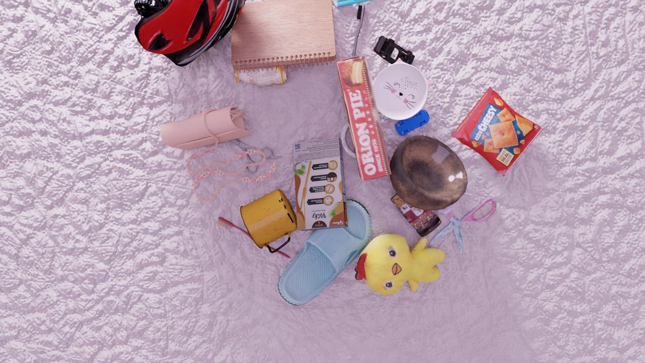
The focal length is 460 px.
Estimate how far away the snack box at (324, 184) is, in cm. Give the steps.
Opposite edges: (315, 139), (322, 229)
Physical span ≈ 18.8 cm
Span in the image = √((322 - 315)² + (229 - 139)²) = 90 px
Distance from the camera = focal length × physical span / span in the image = 460 × 18.8 / 90 = 96.1 cm
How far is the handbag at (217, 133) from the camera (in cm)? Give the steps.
Opposite edges: (208, 109), (252, 183)
Physical span ≈ 17.8 cm
Span in the image = √((252 - 208)² + (183 - 109)²) = 86 px
Distance from the camera = focal length × physical span / span in the image = 460 × 17.8 / 86 = 95.2 cm
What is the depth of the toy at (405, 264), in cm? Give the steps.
Opposite edges: (357, 261), (443, 260)
Physical span ≈ 18.5 cm
Span in the image = √((443 - 357)² + (261 - 260)²) = 86 px
Distance from the camera = focal length × physical span / span in the image = 460 × 18.5 / 86 = 99.0 cm
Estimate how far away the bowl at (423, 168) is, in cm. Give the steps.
Opposite edges: (390, 176), (467, 176)
Physical span ≈ 15.9 cm
Span in the image = 467 - 390 = 77 px
Distance from the camera = focal length × physical span / span in the image = 460 × 15.9 / 77 = 95.0 cm
